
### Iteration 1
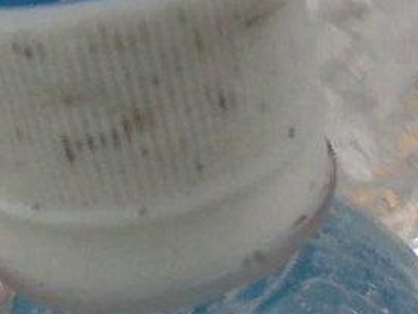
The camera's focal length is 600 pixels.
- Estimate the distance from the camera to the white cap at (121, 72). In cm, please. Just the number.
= 5.3

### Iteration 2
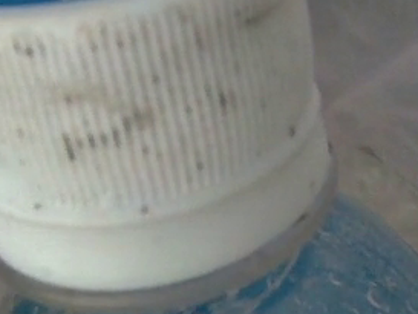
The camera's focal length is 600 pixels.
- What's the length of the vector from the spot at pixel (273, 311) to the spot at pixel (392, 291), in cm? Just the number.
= 1.6

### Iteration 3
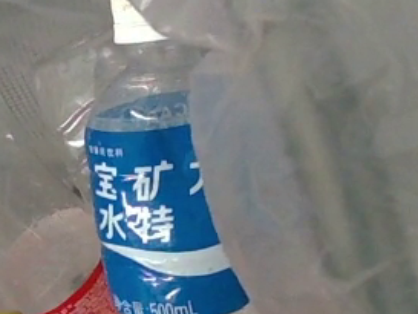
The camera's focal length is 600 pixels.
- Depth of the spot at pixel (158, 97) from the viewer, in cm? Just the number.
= 12.7

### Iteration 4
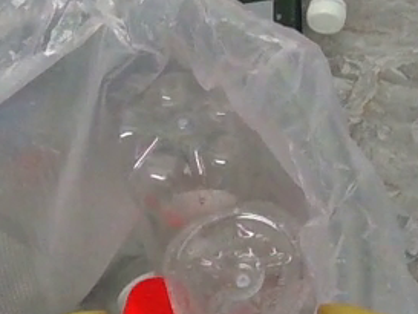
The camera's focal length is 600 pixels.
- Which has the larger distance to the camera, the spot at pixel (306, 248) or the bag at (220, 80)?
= bag at (220, 80)
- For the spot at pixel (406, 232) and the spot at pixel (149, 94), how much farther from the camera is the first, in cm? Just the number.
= 20.2
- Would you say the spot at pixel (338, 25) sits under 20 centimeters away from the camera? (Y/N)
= N
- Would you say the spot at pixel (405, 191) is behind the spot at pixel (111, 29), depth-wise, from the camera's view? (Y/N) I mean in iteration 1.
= Y
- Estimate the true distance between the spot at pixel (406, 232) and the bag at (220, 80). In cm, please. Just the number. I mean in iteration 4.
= 27.8
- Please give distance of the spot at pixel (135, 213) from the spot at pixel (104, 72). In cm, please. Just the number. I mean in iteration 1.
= 1.4
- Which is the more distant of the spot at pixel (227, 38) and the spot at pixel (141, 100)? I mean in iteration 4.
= spot at pixel (141, 100)
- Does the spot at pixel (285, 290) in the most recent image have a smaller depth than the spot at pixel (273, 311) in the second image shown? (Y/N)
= N
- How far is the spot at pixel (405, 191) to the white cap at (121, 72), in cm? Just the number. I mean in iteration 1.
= 21.0
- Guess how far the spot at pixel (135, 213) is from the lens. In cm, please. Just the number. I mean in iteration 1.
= 5.8
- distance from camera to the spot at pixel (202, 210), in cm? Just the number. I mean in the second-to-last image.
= 12.8
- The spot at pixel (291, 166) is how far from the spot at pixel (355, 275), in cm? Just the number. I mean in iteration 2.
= 1.5
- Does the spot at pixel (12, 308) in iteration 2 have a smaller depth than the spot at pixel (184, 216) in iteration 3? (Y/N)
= Y
